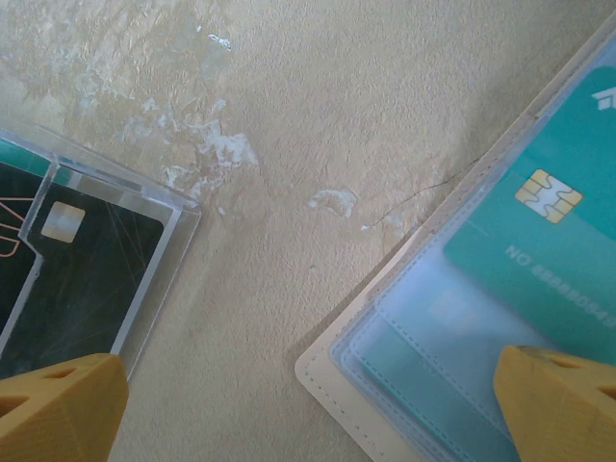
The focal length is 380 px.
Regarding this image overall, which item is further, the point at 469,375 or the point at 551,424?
the point at 469,375

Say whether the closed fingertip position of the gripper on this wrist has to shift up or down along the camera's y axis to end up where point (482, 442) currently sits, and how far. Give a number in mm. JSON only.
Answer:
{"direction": "down", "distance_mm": 21}

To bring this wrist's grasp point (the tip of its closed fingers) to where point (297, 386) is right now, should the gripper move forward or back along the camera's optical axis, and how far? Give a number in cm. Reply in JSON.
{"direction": "forward", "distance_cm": 2.4}

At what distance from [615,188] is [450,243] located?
0.134 ft

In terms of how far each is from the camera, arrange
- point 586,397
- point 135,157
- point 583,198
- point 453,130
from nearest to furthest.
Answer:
1. point 586,397
2. point 583,198
3. point 453,130
4. point 135,157

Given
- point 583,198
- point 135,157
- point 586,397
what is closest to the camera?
point 586,397

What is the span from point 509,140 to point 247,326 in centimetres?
9.8

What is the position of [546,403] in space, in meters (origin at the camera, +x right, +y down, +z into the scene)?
(0.050, 0.036, 0.076)

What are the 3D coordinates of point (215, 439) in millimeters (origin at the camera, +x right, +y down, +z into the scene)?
(-29, 70, 123)

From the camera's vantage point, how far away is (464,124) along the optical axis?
113 mm

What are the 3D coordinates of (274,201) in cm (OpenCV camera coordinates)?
(-1.0, -0.9, 12.8)

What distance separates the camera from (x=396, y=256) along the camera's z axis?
114mm

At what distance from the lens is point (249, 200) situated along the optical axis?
0.130 metres

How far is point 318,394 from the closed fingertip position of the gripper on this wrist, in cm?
2.7

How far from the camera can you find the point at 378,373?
0.107 metres

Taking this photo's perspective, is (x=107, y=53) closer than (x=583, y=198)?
No

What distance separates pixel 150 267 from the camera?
13.0cm

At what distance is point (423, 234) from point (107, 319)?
10.7cm

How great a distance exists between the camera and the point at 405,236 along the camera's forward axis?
4.48 inches

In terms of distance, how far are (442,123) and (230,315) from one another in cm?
9.2

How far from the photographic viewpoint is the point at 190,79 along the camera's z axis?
144 mm

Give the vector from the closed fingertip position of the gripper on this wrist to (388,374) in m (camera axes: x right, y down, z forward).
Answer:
(0.023, 0.007, 0.012)

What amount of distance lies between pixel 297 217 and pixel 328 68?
52 millimetres

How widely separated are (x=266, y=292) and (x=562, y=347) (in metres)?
0.084

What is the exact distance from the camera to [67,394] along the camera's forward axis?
0.240 feet

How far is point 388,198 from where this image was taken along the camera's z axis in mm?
117

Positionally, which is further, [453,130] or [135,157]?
[135,157]
